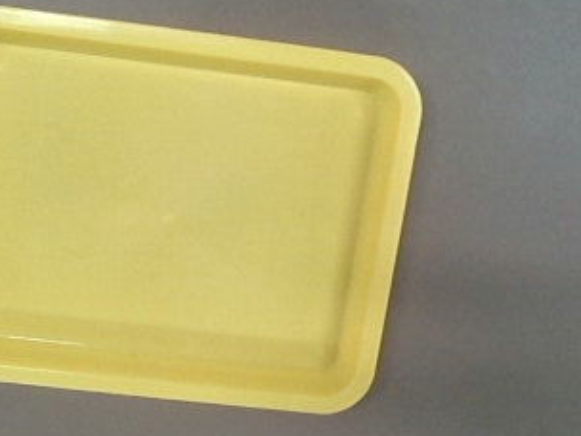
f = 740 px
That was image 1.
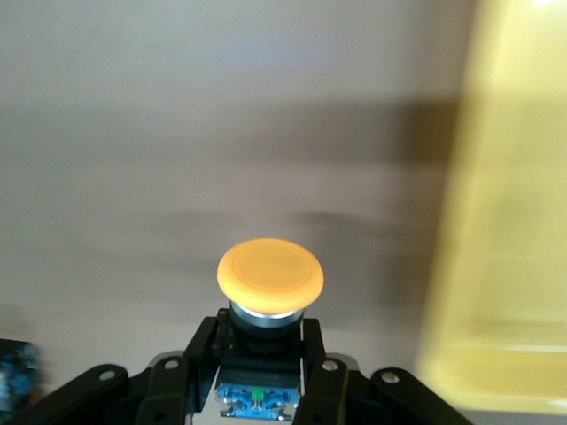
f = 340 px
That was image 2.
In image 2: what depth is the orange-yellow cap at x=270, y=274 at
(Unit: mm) around 127 mm
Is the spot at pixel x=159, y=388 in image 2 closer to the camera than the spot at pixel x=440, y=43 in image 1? yep
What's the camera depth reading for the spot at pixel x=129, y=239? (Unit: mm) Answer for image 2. around 208 mm
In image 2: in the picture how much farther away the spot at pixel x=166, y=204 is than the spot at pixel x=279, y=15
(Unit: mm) around 42 mm
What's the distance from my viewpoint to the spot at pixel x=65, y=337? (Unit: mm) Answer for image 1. around 555 mm
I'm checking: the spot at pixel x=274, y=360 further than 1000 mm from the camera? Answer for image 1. nope
